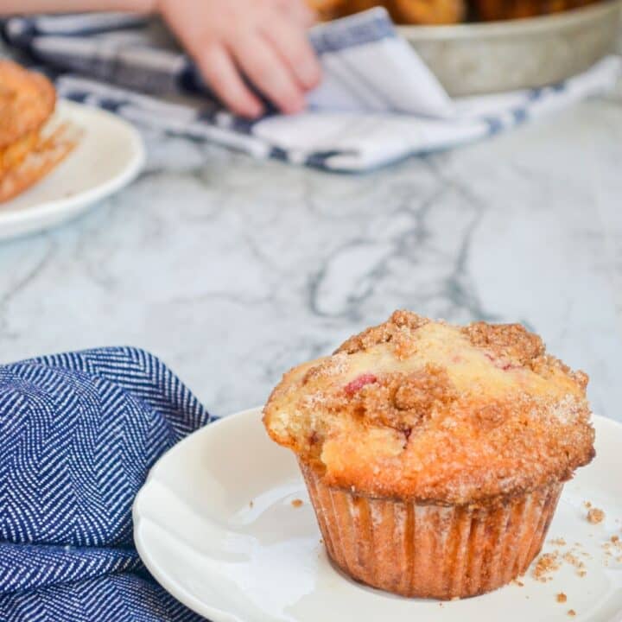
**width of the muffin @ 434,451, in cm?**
7.9

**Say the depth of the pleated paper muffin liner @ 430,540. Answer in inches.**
16.4

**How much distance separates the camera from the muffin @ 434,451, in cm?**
40.3

